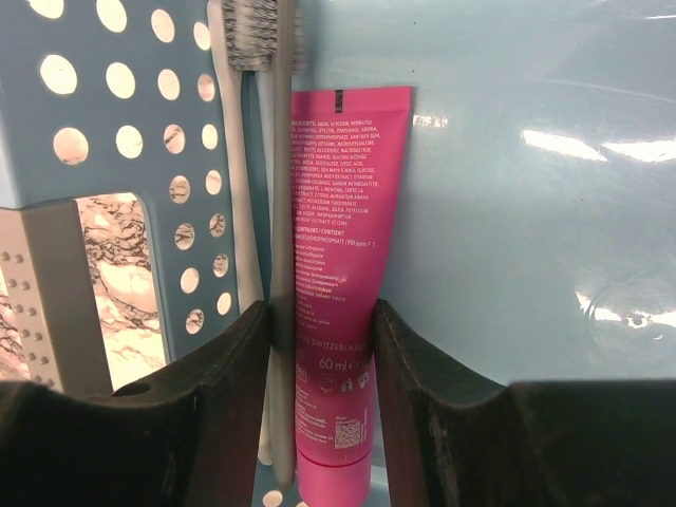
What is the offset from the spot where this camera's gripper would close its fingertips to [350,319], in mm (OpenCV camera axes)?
(9, 1, -15)

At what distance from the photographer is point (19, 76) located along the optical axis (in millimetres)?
81

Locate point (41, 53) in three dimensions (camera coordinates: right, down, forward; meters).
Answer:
(-0.061, -0.042, 0.084)

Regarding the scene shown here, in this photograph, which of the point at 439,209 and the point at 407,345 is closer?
the point at 407,345

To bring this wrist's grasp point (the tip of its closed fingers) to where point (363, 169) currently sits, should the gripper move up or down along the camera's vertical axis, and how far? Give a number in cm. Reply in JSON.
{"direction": "up", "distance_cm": 4.6}

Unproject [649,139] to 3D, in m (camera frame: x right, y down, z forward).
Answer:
(0.084, -0.032, 0.111)

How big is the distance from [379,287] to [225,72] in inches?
3.32

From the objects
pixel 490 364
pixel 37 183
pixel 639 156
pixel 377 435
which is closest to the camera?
pixel 37 183

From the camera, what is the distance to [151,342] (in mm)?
204

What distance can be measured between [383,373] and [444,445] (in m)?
0.055

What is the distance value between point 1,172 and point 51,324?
3.4 centimetres

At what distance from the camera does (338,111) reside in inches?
5.03

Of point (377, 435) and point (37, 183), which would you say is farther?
point (377, 435)

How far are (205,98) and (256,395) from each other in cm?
9.0

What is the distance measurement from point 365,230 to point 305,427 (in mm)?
72

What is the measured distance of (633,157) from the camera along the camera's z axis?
114mm

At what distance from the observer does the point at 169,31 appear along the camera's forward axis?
0.111 m

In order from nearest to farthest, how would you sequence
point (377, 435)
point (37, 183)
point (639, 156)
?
point (37, 183)
point (639, 156)
point (377, 435)

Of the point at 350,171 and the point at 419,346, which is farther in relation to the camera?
the point at 350,171

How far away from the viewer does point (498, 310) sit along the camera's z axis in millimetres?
139

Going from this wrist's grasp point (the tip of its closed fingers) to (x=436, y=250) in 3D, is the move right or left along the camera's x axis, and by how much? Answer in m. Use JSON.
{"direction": "right", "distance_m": 0.038}

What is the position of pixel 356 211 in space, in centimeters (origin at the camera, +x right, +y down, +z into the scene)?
(0.5, -1.4, 12.8)

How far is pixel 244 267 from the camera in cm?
14.7

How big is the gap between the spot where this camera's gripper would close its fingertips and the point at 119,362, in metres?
0.135

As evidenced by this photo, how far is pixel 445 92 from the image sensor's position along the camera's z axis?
0.124 meters

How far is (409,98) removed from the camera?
124 millimetres
